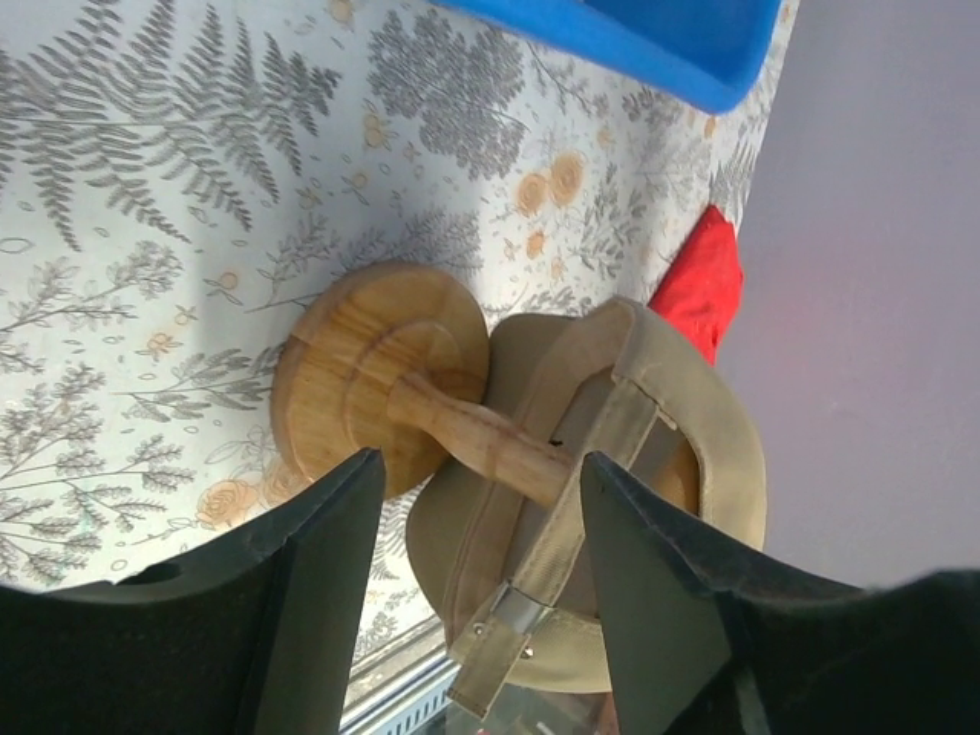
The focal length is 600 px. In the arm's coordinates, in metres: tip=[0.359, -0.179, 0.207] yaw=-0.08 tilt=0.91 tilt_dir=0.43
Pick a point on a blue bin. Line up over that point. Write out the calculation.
Blue bin: at (637, 39)
Going straight down, the gripper lands at: (157, 282)
Error right in the picture ~ 0.166 m
Error up in the picture ~ 0.097 m
Picture right, in the arm's axes = (cos(yaw), sin(yaw)) = (cos(-0.08), sin(-0.08)) = (0.997, -0.080)
Picture up, in the arm's axes = (-sin(yaw), cos(yaw)) = (0.080, 0.997)
Move = error right * picture right + error up * picture up = 0.166 * (0.997, -0.080) + 0.097 * (0.080, 0.997) = (0.173, 0.083) m
New position = tip + move = (0.359, -0.179) + (0.173, 0.083) = (0.532, -0.096) m
Length of the move = sqrt(0.173**2 + 0.083**2) = 0.192 m
Lined up already (within 0.02 m)? 0.192 >= 0.02, so no
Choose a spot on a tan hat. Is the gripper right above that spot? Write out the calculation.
Tan hat: at (567, 375)
Going straight down, the gripper lands at: (157, 282)
Error right in the picture ~ 0.154 m
Error up in the picture ~ -0.065 m
Picture right, in the arm's axes = (cos(yaw), sin(yaw)) = (cos(-0.08), sin(-0.08)) = (0.997, -0.080)
Picture up, in the arm's axes = (-sin(yaw), cos(yaw)) = (0.080, 0.997)
Move = error right * picture right + error up * picture up = 0.154 * (0.997, -0.080) + (-0.065) * (0.080, 0.997) = (0.148, -0.077) m
New position = tip + move = (0.359, -0.179) + (0.148, -0.077) = (0.507, -0.256) m
Length of the move = sqrt(0.148**2 + (-0.077)**2) = 0.167 m
Lined up (within 0.02 m)? 0.167 >= 0.02, so no
